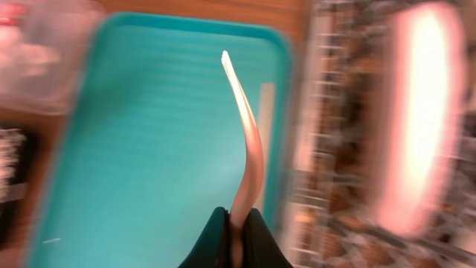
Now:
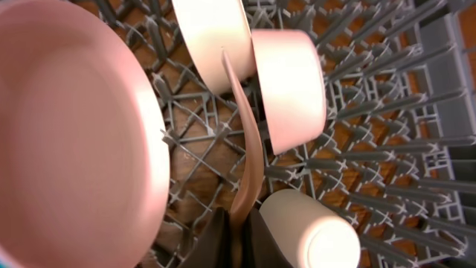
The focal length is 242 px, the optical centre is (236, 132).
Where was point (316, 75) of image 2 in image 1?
out of view
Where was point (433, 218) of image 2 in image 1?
out of view
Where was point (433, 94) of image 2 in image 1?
out of view
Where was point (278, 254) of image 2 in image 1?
on the gripper
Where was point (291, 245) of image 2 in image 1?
out of view
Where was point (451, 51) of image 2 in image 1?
out of view
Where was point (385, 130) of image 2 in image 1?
out of view
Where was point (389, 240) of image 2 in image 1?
out of view
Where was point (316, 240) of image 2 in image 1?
out of view
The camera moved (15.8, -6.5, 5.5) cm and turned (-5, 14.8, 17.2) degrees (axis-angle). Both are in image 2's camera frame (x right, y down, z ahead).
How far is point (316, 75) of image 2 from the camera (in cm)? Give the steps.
Match in image 1: out of view, so can't triangulate
Depth by eye: about 18.3 cm
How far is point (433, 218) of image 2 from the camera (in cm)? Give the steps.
Match in image 1: out of view, so can't triangulate
Depth by eye: about 31.8 cm
